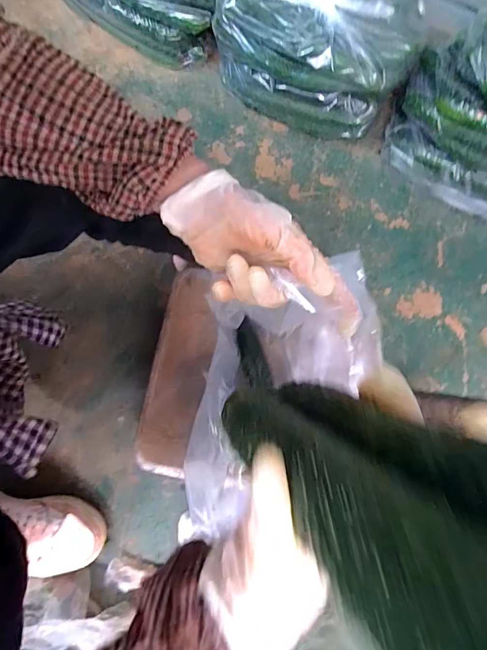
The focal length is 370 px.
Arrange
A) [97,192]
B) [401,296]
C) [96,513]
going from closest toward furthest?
[97,192] < [96,513] < [401,296]

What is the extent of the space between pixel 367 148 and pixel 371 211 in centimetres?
16.9

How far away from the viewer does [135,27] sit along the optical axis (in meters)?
0.753

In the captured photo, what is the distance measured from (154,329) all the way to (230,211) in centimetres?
51.2

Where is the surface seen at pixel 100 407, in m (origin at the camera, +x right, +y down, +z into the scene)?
(-0.251, 0.132, 0.681)

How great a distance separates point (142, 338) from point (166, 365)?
0.137 meters

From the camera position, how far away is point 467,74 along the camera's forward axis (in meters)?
0.583

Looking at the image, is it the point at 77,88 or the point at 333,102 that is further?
the point at 333,102

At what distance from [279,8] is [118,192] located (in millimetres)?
636

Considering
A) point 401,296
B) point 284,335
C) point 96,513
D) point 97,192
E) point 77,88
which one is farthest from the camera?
point 401,296

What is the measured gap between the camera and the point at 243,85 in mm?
764

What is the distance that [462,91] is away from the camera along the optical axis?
59.6cm

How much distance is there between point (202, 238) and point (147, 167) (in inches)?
2.41

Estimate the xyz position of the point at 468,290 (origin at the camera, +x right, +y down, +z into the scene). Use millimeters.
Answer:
(469, -83, 782)

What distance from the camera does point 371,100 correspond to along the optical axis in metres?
0.671

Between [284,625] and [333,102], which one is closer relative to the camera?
[284,625]

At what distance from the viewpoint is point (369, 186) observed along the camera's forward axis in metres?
0.805

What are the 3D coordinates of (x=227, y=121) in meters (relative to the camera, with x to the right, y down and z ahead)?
(-0.039, -0.492, 0.815)

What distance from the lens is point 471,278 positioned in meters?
0.790

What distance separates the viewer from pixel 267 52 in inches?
24.65

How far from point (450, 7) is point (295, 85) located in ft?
1.547

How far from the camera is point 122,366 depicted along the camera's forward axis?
0.708 metres

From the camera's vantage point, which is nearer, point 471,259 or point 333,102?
point 333,102
